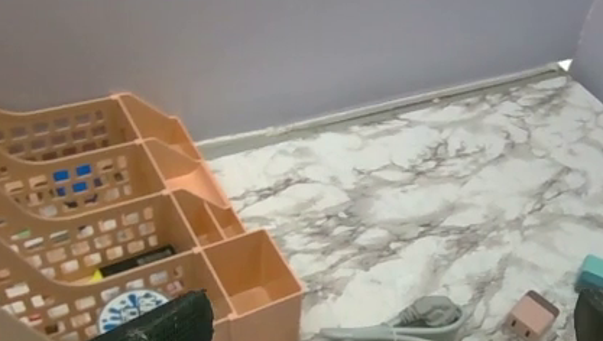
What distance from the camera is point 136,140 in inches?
27.26

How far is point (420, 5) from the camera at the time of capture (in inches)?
33.09

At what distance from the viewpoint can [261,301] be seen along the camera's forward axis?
25.36 inches

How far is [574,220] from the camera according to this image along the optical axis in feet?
2.499

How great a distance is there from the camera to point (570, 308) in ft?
2.160

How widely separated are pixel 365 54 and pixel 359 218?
0.241m

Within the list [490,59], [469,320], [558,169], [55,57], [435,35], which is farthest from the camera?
[490,59]

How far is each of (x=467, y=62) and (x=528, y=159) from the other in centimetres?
19.5

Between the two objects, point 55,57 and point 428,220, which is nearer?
point 55,57

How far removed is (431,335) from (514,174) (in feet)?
1.045

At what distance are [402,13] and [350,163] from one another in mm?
212

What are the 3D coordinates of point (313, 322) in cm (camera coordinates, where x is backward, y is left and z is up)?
(-63.4, -1.2, -15.4)

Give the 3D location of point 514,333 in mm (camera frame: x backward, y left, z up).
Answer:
(-630, -225, -173)

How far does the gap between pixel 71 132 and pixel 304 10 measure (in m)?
0.291

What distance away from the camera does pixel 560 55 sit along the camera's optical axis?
1047 millimetres

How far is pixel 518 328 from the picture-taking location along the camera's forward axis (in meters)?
0.622

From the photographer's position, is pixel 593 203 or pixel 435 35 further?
pixel 435 35

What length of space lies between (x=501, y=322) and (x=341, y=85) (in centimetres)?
39.8

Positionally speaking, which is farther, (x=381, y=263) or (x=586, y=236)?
(x=586, y=236)

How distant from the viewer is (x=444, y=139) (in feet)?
2.837

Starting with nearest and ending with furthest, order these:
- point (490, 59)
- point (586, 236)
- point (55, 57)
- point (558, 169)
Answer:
1. point (55, 57)
2. point (586, 236)
3. point (558, 169)
4. point (490, 59)

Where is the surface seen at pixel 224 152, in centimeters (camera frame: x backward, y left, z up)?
(-82.1, 9.2, 2.1)

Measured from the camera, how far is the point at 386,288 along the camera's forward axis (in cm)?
67.0
